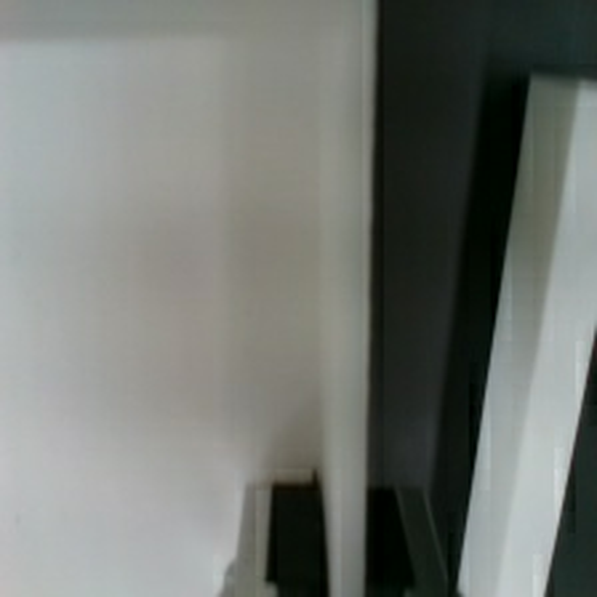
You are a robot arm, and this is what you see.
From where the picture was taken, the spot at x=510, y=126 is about 16.7 cm away.
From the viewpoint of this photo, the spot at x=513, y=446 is 16.3 cm away.
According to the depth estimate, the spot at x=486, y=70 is 16.3 cm from the camera.
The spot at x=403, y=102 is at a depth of 16.4 cm.
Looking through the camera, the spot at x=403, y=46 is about 16.0 cm away.
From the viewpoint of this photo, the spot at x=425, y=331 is 18.2 cm away.
